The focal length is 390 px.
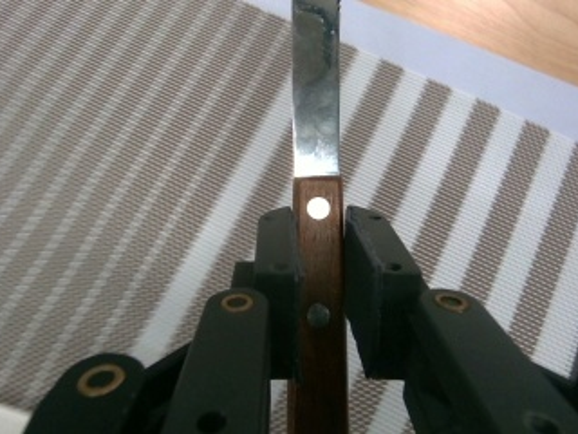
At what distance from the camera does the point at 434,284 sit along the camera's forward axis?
0.504ft

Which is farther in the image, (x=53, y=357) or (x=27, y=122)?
(x=27, y=122)

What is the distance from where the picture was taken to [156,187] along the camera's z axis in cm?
16.1

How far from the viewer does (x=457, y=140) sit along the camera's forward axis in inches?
6.62

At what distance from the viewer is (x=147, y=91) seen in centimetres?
17.2

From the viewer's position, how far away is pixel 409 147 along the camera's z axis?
6.58 inches

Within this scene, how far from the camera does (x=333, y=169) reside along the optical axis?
9.6 centimetres

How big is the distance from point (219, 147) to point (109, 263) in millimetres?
64

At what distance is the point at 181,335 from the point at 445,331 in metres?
0.11

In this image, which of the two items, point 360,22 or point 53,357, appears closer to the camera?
point 53,357

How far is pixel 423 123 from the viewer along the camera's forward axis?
170 mm

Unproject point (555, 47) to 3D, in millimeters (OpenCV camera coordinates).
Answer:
(123, -78, 182)

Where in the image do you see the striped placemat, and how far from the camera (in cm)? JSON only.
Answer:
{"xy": [65, 172], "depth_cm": 16.2}

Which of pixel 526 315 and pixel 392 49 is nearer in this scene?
pixel 526 315

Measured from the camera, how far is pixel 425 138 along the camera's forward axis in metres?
0.17

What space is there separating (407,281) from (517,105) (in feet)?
0.47

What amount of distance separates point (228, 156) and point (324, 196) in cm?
8.1

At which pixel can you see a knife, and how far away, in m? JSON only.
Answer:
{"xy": [316, 118], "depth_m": 0.098}

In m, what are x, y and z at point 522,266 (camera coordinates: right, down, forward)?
(0.093, 0.020, 0.156)
